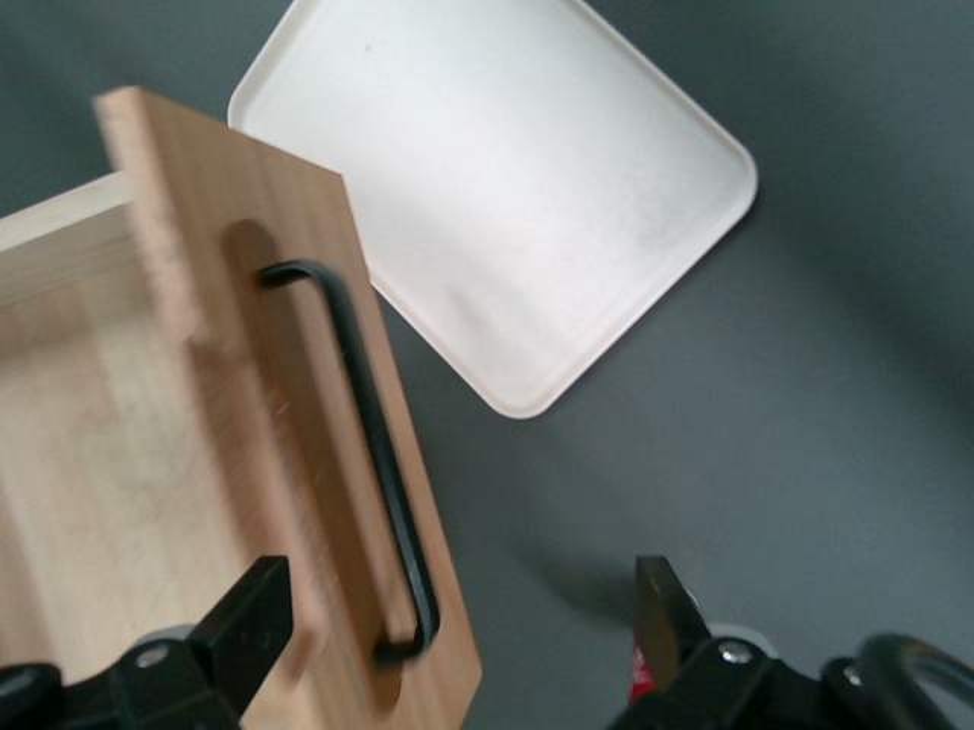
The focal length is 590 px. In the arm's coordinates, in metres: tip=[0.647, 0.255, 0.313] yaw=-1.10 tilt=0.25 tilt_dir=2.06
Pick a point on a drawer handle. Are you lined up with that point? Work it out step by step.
Drawer handle: at (390, 653)
Where the gripper would land: (588, 376)
Error right in the image: about -0.037 m
Error up in the image: about -0.052 m
Image right, in the arm's axes = (cos(yaw), sin(yaw)) = (cos(-1.10), sin(-1.10)) = (0.454, -0.891)
Image up, in the arm's axes = (-sin(yaw), cos(yaw)) = (0.891, 0.454)
Move = error right * image right + error up * image up = -0.037 * (0.454, -0.891) + (-0.052) * (0.891, 0.454) = (-0.063, 0.009) m
New position = tip + move = (0.647, 0.255) + (-0.063, 0.009) = (0.584, 0.264) m
Distance to move = sqrt((-0.063)^2 + 0.009^2) = 0.064 m
Lined up (within 0.02 m)? 0.064 >= 0.02, so no
